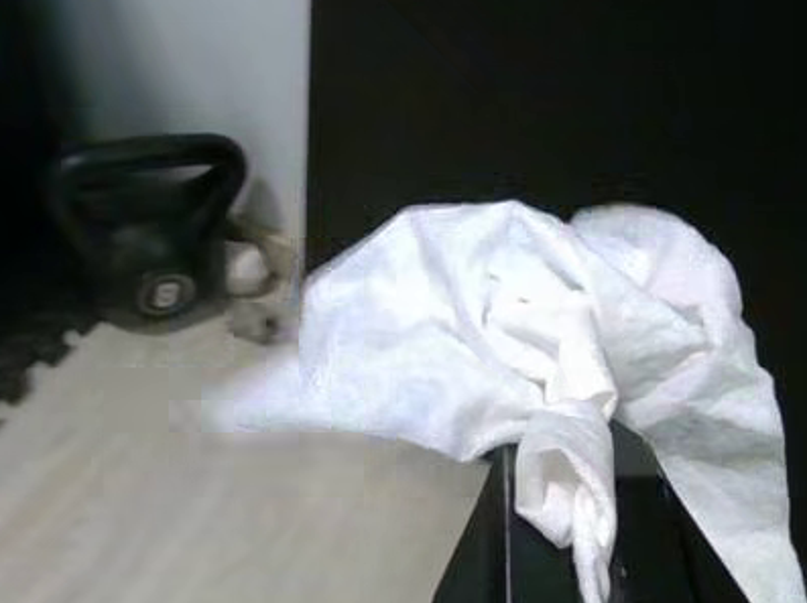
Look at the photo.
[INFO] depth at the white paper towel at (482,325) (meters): 0.112
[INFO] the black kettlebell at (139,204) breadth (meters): 0.167
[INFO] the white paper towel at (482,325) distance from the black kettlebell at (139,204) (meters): 0.852
